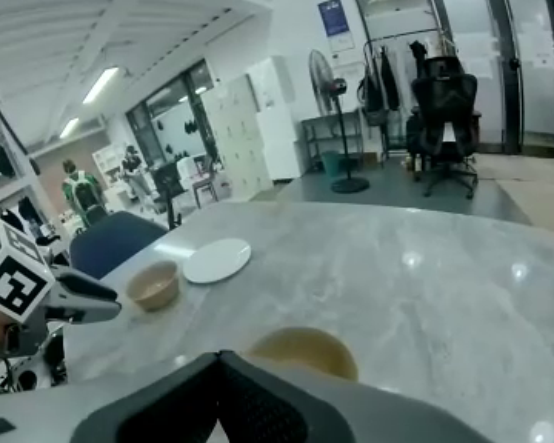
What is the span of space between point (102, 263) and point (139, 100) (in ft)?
15.681

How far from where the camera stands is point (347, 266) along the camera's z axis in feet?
1.268

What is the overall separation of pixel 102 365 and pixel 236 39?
396.7cm

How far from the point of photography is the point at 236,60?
3.105 meters

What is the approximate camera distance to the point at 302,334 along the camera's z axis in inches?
9.32

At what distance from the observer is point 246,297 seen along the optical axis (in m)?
0.367

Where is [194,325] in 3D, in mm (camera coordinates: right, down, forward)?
(-126, 166, 330)

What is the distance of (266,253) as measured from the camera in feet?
1.557

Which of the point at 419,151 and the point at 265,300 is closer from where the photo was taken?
the point at 265,300

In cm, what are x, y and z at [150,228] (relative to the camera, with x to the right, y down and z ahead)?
(-50.5, 2.3, 83.7)

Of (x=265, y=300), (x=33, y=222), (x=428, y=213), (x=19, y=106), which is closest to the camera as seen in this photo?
(x=265, y=300)

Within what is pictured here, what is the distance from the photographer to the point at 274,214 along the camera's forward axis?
2.057ft

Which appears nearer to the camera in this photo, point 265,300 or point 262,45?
point 265,300

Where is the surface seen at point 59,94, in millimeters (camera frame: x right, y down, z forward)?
(-3232, -2119, 2385)

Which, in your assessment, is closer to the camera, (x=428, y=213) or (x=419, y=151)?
(x=428, y=213)

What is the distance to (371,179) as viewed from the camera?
103.69 inches

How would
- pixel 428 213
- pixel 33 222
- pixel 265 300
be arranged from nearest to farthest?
pixel 265 300, pixel 428 213, pixel 33 222

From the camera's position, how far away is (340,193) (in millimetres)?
2470

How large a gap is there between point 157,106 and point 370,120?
4151mm

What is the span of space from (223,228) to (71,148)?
5.318 metres

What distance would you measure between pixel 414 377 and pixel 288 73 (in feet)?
11.527

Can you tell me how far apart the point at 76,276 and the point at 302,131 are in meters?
3.214

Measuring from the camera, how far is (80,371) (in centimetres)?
25.4
